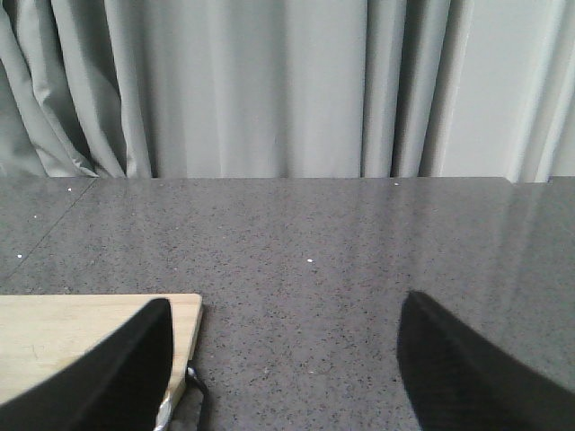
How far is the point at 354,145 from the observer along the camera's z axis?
709 mm

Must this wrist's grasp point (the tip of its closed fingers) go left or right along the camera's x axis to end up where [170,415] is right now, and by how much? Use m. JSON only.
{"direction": "left", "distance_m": 0.087}

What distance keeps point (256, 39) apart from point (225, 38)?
0.147ft

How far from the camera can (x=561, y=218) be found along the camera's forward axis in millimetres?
618

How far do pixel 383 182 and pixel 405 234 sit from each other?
16.2 centimetres

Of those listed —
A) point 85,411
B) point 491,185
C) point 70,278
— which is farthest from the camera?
point 491,185

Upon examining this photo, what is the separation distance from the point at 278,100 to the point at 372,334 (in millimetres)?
404

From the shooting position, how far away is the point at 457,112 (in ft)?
2.267

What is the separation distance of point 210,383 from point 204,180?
410mm

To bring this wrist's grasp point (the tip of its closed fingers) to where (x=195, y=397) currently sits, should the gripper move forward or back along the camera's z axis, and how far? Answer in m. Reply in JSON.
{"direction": "forward", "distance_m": 0.230}

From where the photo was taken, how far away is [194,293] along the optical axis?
1.519 feet

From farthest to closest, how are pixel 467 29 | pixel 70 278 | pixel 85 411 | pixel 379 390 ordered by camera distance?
1. pixel 467 29
2. pixel 70 278
3. pixel 379 390
4. pixel 85 411

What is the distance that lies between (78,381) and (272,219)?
53.4 cm

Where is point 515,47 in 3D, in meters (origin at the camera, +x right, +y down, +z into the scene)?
(0.326, -0.232, 0.646)

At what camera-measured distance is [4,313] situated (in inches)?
15.89

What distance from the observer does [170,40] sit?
0.671 metres

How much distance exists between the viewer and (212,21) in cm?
62.3

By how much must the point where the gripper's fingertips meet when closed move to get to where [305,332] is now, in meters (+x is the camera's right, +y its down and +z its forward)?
(0.013, 0.087, 0.296)

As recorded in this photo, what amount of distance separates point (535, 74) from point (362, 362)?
0.527 meters

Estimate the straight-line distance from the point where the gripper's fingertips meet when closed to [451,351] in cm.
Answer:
4.4

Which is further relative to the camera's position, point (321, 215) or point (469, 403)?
point (321, 215)

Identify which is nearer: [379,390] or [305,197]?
[379,390]

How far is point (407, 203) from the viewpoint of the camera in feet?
2.150

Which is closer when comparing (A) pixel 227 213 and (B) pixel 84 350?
(B) pixel 84 350

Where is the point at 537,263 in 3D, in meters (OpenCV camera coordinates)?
(0.288, 0.067, 0.519)

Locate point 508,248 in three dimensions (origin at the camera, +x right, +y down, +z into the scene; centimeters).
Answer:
(27.0, 5.2, 54.9)

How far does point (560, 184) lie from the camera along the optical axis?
0.717 m
